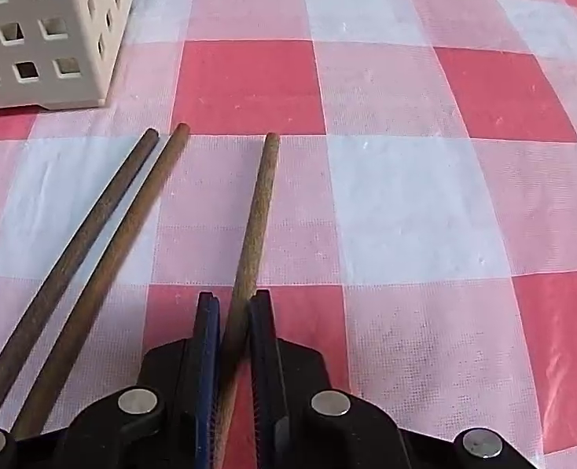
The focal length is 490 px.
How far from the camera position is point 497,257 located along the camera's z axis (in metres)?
0.150

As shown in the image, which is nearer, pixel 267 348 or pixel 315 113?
pixel 267 348

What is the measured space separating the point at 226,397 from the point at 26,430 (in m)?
0.056

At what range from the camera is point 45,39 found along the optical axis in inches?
5.56

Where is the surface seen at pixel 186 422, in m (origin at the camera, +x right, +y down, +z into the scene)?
(-0.016, 0.032, 0.076)

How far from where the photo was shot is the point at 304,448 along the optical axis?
0.073 meters

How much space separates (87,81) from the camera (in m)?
0.160

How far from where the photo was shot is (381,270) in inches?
5.73

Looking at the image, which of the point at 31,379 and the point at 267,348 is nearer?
the point at 267,348

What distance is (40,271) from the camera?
138mm

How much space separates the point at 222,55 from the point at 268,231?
0.089 meters

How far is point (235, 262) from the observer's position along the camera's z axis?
0.472 ft

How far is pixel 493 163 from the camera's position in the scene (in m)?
0.171

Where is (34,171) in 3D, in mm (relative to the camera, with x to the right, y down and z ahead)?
(-91, -22, 157)

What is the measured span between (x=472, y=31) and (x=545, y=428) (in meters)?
0.185

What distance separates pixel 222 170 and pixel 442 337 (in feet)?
0.292

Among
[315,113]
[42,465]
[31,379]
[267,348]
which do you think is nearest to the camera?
[42,465]

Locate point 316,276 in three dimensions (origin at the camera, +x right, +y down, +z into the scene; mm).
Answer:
(8, 12, 143)

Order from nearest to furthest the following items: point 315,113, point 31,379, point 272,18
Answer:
point 31,379 < point 315,113 < point 272,18

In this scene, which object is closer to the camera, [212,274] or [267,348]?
[267,348]

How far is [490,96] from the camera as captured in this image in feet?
0.625

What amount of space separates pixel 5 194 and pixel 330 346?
0.398ft

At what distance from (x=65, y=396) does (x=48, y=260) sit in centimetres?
4.5
